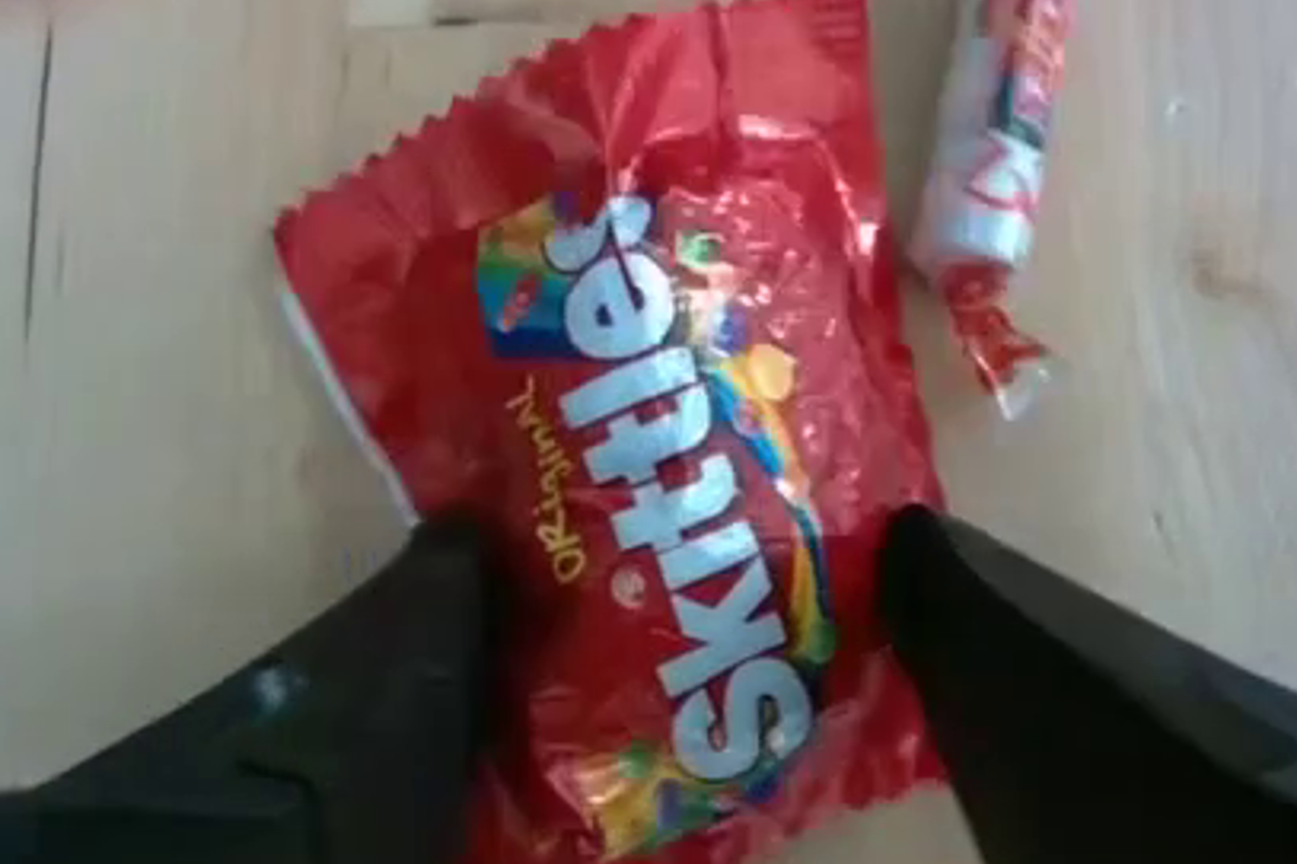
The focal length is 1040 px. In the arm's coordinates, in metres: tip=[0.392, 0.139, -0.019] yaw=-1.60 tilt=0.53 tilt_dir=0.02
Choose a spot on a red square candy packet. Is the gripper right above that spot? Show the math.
Red square candy packet: pixel (591, 275)
Going straight down, the gripper lands at: (725, 580)
Gap right in the image: about -0.013 m
Gap up in the image: about 0.025 m
Image right, in the arm's axes = (cos(yaw), sin(yaw)) = (cos(-1.60), sin(-1.60)) = (-0.029, -1.000)
Image up, in the arm's axes = (-sin(yaw), cos(yaw)) = (1.000, -0.029)
Move = gap right * image right + gap up * image up = -0.013 * (-0.029, -1.000) + 0.025 * (1.000, -0.029) = (0.025, 0.012) m
Target = tip + move = (0.392, 0.139) + (0.025, 0.012) = (0.417, 0.151) m
Distance to move = sqrt(0.025^2 + 0.012^2) = 0.028 m
Lined up (within 0.02 m)? 0.028 >= 0.02, so no
